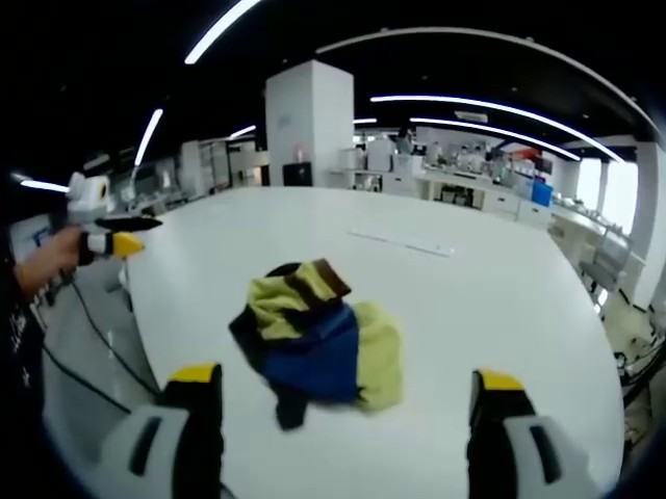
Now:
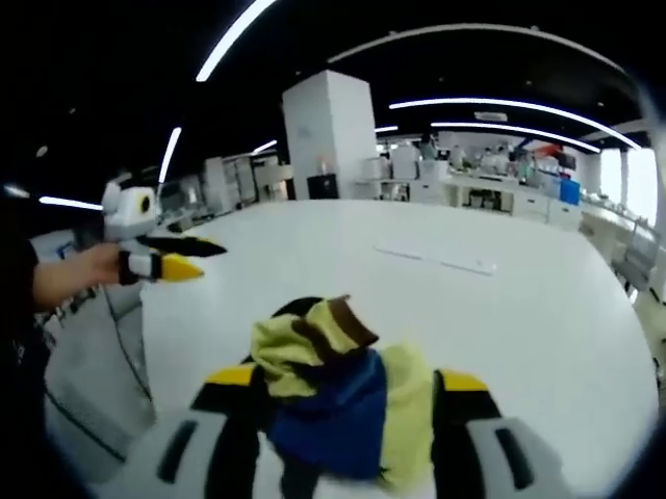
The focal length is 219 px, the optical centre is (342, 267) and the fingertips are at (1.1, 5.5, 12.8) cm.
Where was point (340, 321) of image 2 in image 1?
[322, 274]
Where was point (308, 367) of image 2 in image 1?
[296, 312]
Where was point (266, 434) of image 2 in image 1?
[260, 371]
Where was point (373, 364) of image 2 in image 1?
[346, 310]
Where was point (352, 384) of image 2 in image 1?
[331, 323]
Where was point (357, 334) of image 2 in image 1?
[335, 285]
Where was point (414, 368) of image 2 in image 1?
[378, 316]
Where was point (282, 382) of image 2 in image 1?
[274, 326]
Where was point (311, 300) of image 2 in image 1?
[295, 264]
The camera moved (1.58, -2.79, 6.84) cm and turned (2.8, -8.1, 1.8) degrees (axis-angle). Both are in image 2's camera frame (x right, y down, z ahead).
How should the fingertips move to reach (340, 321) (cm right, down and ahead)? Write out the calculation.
Same point in image 1: (322, 274)
Lens distortion: small
With the camera's turn undone = (322, 274) rotated by (-2.8, 8.1, -1.8) degrees = (353, 285)
Disparity in y = 285 - 321 = -36 px
Pixels from centre = 285 - 267 = 18 px
Depth = (focal length * move down - pixels from centre * move ahead) / disparity = (219 * (-2.79) - 18 * 6.84) / (-36) = (-611.01 - 123.12) / (-36) = -734.13 / (-36) = 20.4 cm
Right of the camera = (x - centre x) * depth / focal length = (340 - 342) * 20.4 / 219 = -0.2 cm
Down from the camera = (y - centre y) * depth / focal length = (321 - 267) * 20.4 / 219 = 5.0 cm
From the fingertips = (right, down, depth) - fingertips = (-0.2, 5.0, 20.4) - (1.1, 5.5, 12.8) = (-1.3, -0.5, 7.6) cm
Between the fingers? no
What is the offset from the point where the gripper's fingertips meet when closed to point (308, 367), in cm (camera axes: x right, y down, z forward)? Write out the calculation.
Same point in image 1: (296, 312)
Lens distortion: too large to triangulate
Depth by eye: about 20.0 cm
Right of the camera: about -3.4 cm
Down from the camera: about 9.9 cm
From the fingertips = (right, down, depth) - fingertips = (-3.4, 9.9, 20.0) - (1.1, 5.5, 12.8) = (-4.5, 4.4, 7.2) cm
Between the fingers? no
